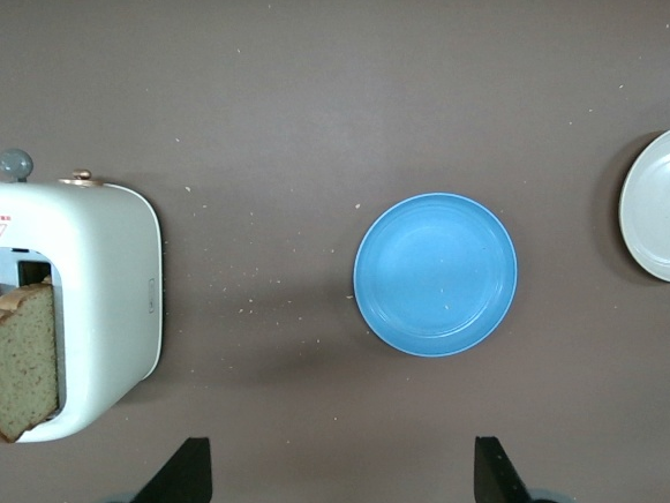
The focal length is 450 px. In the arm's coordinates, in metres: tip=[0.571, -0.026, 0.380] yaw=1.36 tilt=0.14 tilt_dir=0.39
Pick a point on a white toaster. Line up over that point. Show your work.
White toaster: pixel (88, 232)
Spot straight below the gripper: (339, 265)
Gap right in the image ≈ -0.206 m
Gap up in the image ≈ 0.061 m
Image right, in the arm's axes = (cos(yaw), sin(yaw)) = (cos(1.36), sin(1.36)) = (0.209, 0.978)
Image up, in the arm's axes = (-sin(yaw), cos(yaw)) = (-0.978, 0.209)
Move = gap right * image right + gap up * image up = -0.206 * (0.209, 0.978) + 0.061 * (-0.978, 0.209) = (-0.103, -0.189) m
New position = tip + move = (0.571, -0.026) + (-0.103, -0.189) = (0.468, -0.215) m
Length of the move = sqrt((-0.103)^2 + (-0.189)^2) = 0.215 m
Lined up to begin with (within 0.02 m)? 0.215 >= 0.02, so no
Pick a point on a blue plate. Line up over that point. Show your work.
Blue plate: pixel (436, 263)
Spot straight below the gripper: (339, 265)
Gap right in the image ≈ 0.119 m
Gap up in the image ≈ 0.000 m
Image right, in the arm's axes = (cos(yaw), sin(yaw)) = (cos(1.36), sin(1.36)) = (0.209, 0.978)
Image up, in the arm's axes = (-sin(yaw), cos(yaw)) = (-0.978, 0.209)
Move = gap right * image right + gap up * image up = 0.119 * (0.209, 0.978) + 0.000 * (-0.978, 0.209) = (0.025, 0.116) m
New position = tip + move = (0.571, -0.026) + (0.025, 0.116) = (0.596, 0.090) m
Length of the move = sqrt(0.025^2 + 0.116^2) = 0.119 m
Lined up to begin with (within 0.02 m)? 0.119 >= 0.02, so no
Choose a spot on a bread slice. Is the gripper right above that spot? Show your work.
Bread slice: pixel (29, 387)
Spot straight below the gripper: (339, 265)
Gap right in the image ≈ -0.244 m
Gap up in the image ≈ -0.054 m
Image right, in the arm's axes = (cos(yaw), sin(yaw)) = (cos(1.36), sin(1.36)) = (0.209, 0.978)
Image up, in the arm's axes = (-sin(yaw), cos(yaw)) = (-0.978, 0.209)
Move = gap right * image right + gap up * image up = -0.244 * (0.209, 0.978) + (-0.054) * (-0.978, 0.209) = (0.002, -0.250) m
New position = tip + move = (0.571, -0.026) + (0.002, -0.250) = (0.573, -0.276) m
Length of the move = sqrt(0.002^2 + (-0.250)^2) = 0.250 m
Lined up (within 0.02 m)? 0.250 >= 0.02, so no
